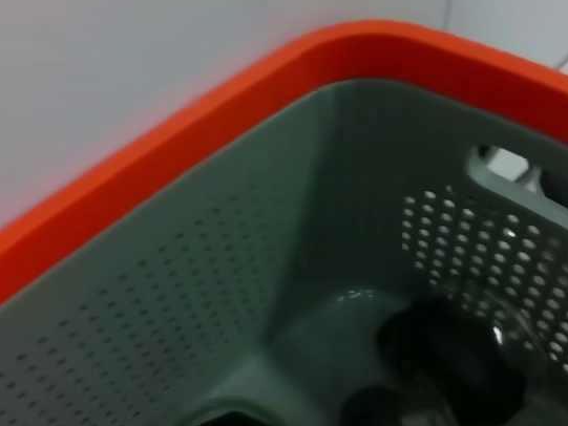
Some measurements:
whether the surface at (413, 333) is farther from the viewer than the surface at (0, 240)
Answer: Yes.
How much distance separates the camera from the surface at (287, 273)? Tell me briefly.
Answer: Maybe 354 millimeters.
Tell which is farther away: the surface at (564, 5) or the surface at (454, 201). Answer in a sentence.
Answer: The surface at (564, 5) is the more distant one.
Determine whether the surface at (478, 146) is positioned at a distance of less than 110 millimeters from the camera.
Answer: No.
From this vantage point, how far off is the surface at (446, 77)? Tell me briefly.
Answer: 255 millimeters, roughly.
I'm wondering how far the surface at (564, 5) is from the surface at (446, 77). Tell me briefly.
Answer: Close to 246 millimeters.
